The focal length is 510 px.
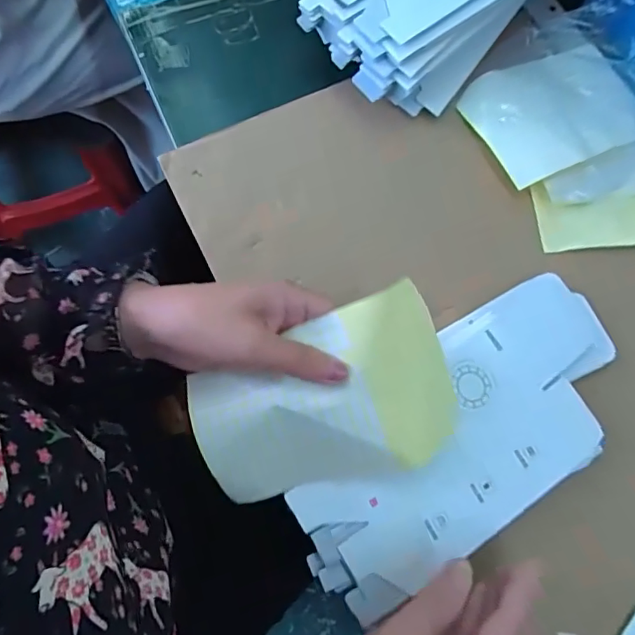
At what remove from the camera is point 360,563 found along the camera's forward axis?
37.9 cm

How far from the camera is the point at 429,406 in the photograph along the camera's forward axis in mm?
363

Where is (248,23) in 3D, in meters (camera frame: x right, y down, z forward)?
(-0.070, -0.297, 0.479)

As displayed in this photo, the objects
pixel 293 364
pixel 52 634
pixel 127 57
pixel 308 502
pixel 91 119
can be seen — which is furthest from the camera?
pixel 91 119

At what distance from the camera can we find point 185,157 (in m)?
0.432

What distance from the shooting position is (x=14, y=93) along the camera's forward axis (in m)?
0.618

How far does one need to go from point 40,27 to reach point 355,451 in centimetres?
64.1

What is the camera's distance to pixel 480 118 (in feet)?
1.488

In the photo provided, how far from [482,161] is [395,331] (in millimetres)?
212

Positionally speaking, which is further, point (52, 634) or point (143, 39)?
point (143, 39)

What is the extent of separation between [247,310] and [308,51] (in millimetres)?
299

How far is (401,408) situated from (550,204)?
246mm

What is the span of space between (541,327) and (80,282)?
34.9 centimetres

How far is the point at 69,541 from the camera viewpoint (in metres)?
0.222

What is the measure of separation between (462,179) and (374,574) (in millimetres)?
327

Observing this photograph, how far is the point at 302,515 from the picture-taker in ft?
1.240

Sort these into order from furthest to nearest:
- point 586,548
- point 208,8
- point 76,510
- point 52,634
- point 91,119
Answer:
point 91,119 → point 208,8 → point 586,548 → point 76,510 → point 52,634

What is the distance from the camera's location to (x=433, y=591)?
34.2 cm

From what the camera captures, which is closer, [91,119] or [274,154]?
[274,154]

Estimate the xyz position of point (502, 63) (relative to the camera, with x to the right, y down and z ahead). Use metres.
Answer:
(0.181, -0.253, 0.499)

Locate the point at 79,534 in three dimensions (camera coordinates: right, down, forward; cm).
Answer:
(-10.6, 9.4, 22.8)

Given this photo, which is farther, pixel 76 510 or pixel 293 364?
pixel 293 364

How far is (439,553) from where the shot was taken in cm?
38.5
